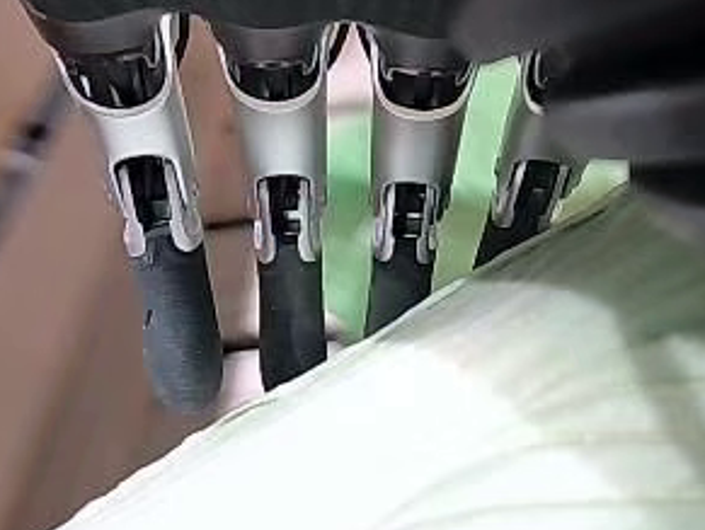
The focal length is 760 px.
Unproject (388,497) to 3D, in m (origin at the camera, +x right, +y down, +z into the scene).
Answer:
(0.005, 0.034, 0.105)

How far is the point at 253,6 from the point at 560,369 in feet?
0.203

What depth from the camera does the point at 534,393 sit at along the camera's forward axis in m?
0.108

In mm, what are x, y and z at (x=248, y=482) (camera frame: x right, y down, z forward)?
(-16, 34, 115)

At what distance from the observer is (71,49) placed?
10.9cm

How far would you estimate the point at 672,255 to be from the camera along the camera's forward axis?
109 millimetres

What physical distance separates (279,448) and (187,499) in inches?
0.77

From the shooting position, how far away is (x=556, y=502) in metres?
0.101

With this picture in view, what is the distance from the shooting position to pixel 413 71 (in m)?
0.125

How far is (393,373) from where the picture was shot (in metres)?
0.115

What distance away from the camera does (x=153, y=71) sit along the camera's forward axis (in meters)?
0.120

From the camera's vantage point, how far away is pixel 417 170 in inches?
5.82

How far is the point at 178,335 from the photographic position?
0.480 feet

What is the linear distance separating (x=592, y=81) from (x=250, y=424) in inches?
3.06

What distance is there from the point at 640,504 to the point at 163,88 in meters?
0.093

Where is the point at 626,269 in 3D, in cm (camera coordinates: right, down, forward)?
(3.9, 0.1, 11.1)
